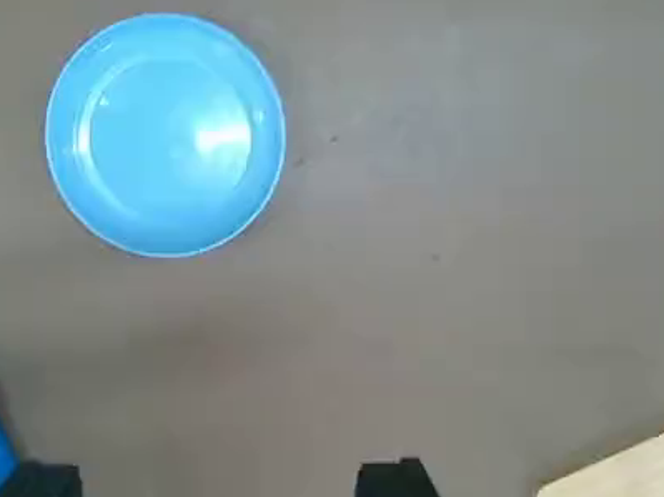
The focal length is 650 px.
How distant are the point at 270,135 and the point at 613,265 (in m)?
0.33

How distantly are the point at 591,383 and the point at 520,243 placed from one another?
14.9 cm

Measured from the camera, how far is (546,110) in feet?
1.89

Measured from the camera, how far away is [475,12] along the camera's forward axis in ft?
1.83

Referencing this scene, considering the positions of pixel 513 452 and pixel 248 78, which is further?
pixel 513 452

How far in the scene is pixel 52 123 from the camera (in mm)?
508

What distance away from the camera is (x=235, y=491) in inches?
23.12

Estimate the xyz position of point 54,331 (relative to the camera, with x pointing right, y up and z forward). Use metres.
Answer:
(-0.249, -0.074, 0.550)

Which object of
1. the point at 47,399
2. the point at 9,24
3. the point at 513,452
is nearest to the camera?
the point at 9,24

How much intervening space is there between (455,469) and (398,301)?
171 millimetres

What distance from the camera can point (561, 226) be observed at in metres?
0.59

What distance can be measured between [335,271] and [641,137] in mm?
289

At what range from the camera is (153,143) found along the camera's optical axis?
53.5 centimetres

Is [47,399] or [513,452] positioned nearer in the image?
[47,399]

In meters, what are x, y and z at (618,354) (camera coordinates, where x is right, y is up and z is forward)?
(0.259, -0.098, 0.611)

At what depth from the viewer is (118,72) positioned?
0.52 meters

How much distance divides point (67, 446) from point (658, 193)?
57.6 cm

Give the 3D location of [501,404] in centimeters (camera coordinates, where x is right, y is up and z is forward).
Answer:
(15.4, -14.4, 60.5)

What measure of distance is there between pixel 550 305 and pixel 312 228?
0.23 meters

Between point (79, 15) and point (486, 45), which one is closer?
point (79, 15)

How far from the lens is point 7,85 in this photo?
20.55 inches

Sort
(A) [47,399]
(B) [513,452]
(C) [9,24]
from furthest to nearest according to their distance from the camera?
(B) [513,452] > (A) [47,399] > (C) [9,24]

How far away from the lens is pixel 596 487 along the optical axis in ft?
2.03
